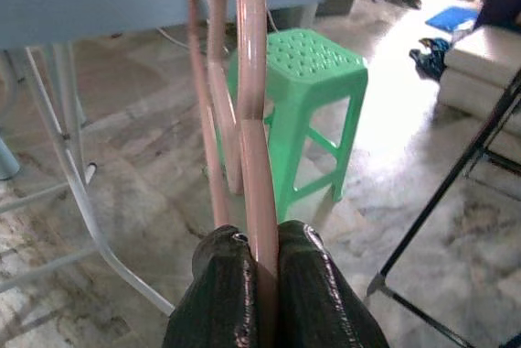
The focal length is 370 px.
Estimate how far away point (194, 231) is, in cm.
101.4
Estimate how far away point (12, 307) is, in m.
0.83
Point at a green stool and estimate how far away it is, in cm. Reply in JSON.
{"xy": [313, 73], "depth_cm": 79.4}
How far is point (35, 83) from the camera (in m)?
0.60
